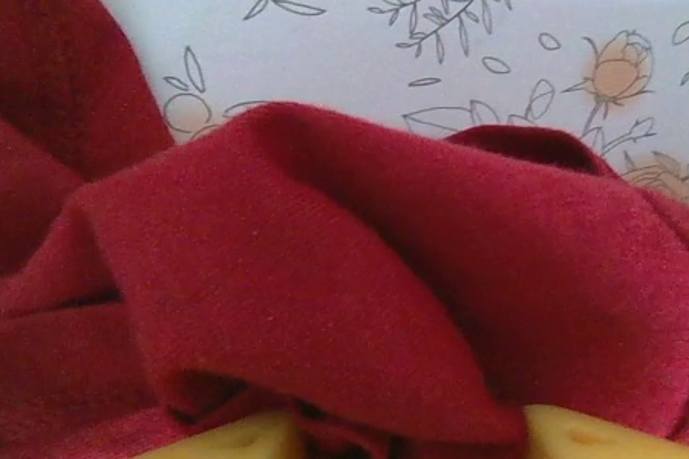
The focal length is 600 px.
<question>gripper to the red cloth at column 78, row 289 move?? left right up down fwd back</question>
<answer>left: 5.4 cm, then up: 1.9 cm, then forward: 1.2 cm</answer>
